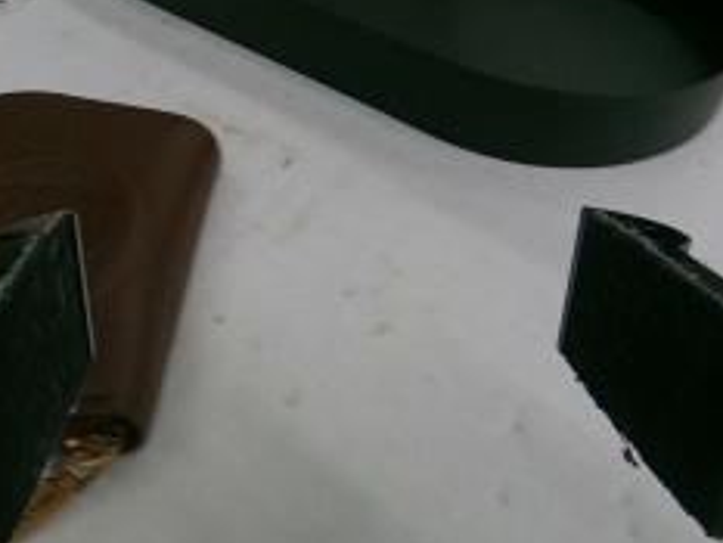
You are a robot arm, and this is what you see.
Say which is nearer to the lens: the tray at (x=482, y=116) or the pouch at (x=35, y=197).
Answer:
The pouch
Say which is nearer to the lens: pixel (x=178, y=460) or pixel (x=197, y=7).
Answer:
Pixel (x=178, y=460)
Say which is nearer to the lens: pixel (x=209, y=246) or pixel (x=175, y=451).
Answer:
Pixel (x=175, y=451)
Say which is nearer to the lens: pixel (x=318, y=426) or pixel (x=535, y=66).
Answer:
Pixel (x=318, y=426)
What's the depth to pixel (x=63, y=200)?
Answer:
6.6 inches
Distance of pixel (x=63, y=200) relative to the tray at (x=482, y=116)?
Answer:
5.3 inches
